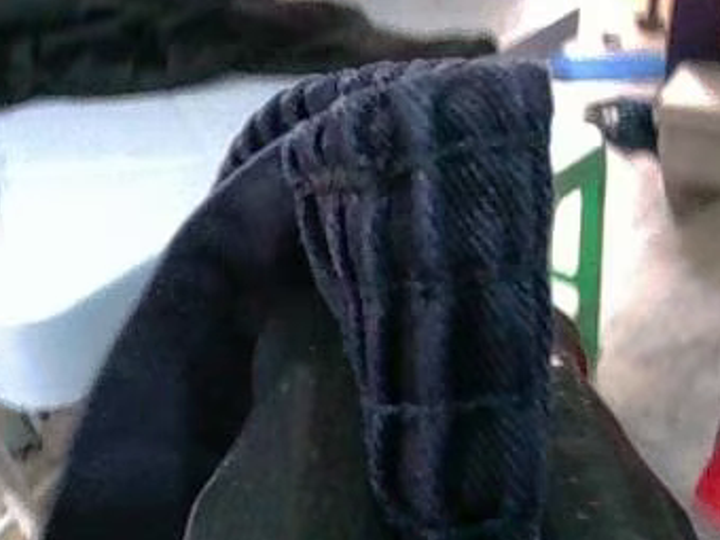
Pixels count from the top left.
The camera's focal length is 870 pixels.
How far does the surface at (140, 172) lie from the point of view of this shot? 17.3 in
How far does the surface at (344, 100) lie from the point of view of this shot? 2.6 in
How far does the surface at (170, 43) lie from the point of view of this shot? 21.9 in
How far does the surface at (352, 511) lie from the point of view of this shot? 2.4 in
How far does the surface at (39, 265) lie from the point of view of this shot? 13.9 in
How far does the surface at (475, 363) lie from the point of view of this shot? 2.3 in
